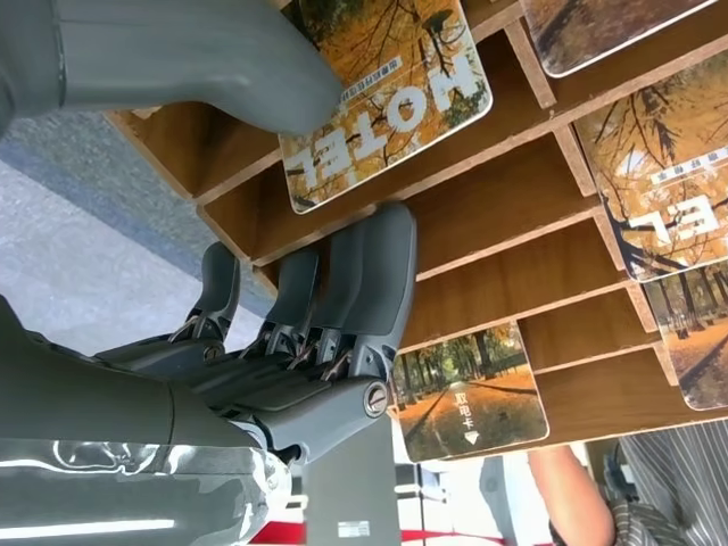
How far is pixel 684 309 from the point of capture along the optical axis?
0.13m

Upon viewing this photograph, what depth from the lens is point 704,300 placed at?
0.13 metres

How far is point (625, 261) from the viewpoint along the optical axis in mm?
112

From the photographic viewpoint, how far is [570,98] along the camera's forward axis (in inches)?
4.03

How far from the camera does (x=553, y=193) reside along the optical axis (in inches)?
4.91

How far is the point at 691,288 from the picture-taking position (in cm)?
13.1

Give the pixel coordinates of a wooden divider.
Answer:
(487, 171)

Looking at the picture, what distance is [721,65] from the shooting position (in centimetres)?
10.7

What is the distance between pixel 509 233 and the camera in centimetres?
12.7
